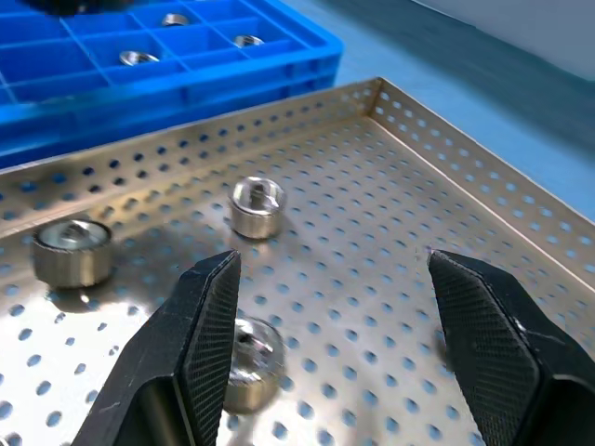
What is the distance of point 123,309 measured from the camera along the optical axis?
7.27 inches

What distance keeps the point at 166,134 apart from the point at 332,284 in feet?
0.461

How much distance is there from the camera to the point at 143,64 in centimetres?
27.4

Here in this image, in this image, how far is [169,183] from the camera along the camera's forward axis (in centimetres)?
24.8

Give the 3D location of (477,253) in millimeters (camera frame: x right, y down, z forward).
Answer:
(128, 21, 251)

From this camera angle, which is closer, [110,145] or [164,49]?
[110,145]

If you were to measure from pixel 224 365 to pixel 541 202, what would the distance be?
0.268 meters

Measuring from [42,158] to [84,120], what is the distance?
0.032m

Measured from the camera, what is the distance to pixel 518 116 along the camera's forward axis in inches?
15.35

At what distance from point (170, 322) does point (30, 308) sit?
0.505 ft

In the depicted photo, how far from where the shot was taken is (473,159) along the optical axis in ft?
0.945

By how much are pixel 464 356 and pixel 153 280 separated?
165 millimetres

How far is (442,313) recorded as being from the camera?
0.096m

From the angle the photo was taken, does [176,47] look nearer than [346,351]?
No

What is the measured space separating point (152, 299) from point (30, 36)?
26.1cm

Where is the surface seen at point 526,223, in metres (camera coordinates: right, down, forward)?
(0.175, 0.001, 0.271)

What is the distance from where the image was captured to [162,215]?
0.229 meters

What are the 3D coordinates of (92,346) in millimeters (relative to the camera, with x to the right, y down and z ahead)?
(-95, 59, 170)

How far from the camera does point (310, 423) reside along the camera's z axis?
0.163 meters

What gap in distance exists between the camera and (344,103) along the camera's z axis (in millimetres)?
320

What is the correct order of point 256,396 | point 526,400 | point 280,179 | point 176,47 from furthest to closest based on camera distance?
point 176,47 → point 280,179 → point 256,396 → point 526,400

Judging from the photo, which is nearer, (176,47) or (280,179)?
(280,179)

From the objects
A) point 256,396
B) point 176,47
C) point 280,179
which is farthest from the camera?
point 176,47
